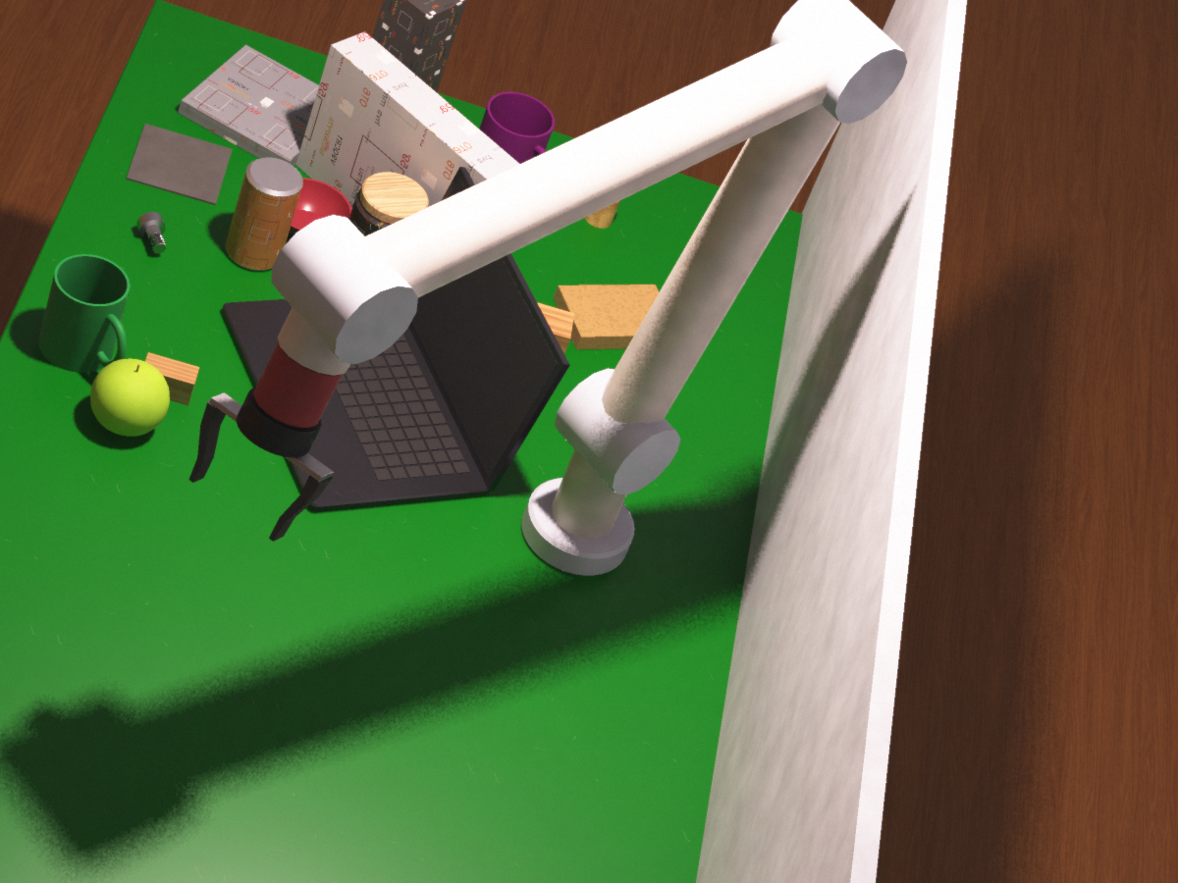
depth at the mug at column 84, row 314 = 3.36 m.
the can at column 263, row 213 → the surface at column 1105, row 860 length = 1.58 m.
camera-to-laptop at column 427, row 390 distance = 3.54 m.
